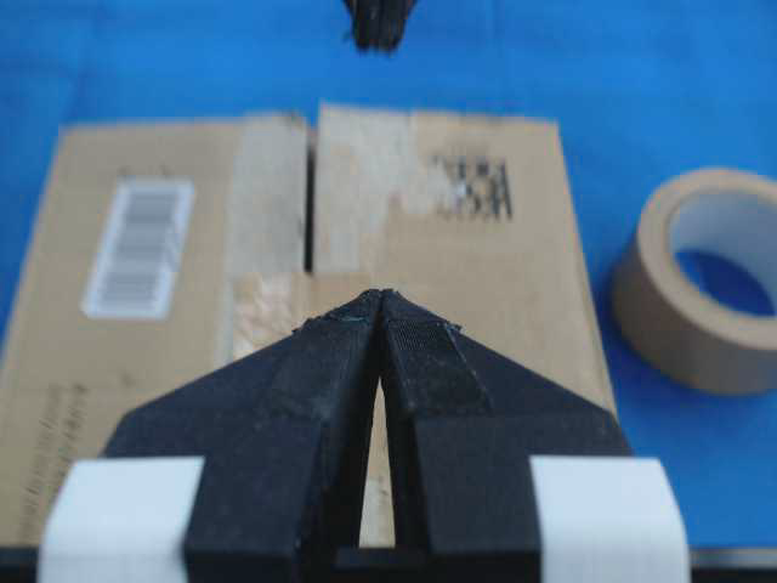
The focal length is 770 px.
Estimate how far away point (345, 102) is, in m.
0.491
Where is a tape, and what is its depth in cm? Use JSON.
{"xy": [716, 349], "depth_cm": 35.0}
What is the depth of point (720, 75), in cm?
51.9
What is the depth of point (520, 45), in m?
0.526
